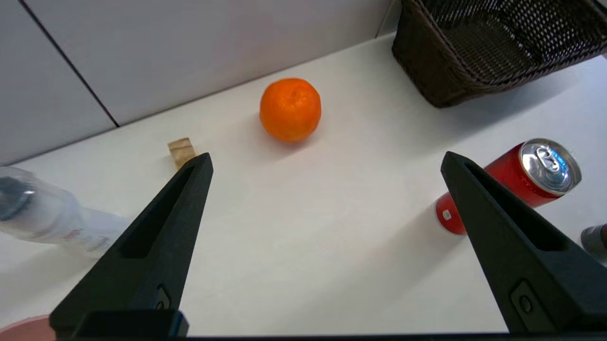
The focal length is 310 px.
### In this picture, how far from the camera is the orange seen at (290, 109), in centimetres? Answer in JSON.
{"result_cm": 34.4}

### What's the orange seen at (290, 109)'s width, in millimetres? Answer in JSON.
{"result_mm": 72}

